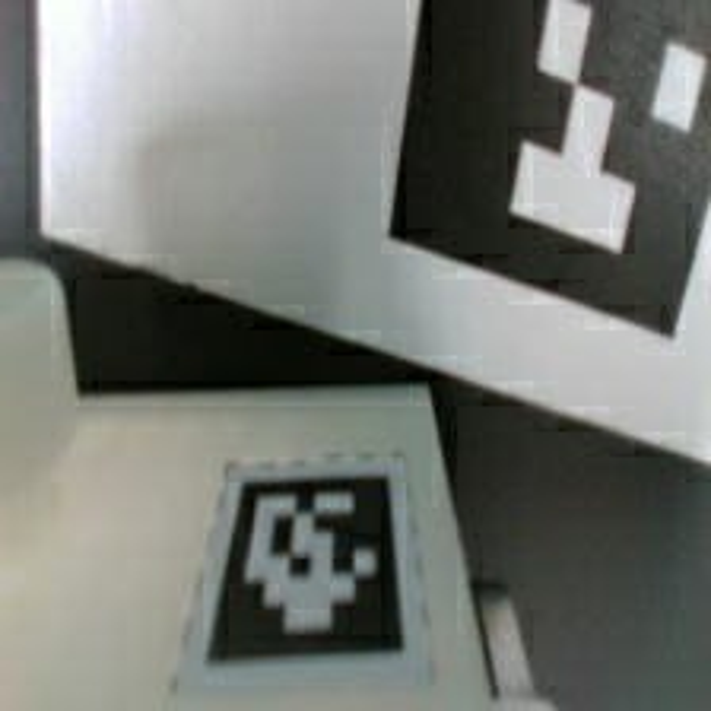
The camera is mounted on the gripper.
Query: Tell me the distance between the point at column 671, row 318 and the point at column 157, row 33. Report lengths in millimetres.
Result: They're about 85 mm apart.
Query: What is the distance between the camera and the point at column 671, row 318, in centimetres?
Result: The depth is 8.4 cm.
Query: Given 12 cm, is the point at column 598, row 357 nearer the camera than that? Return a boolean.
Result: true
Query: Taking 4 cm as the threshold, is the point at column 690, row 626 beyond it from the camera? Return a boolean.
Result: true
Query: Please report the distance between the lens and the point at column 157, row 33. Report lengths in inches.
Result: 2.9 in.
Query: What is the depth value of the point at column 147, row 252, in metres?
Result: The point at column 147, row 252 sits about 0.080 m away.
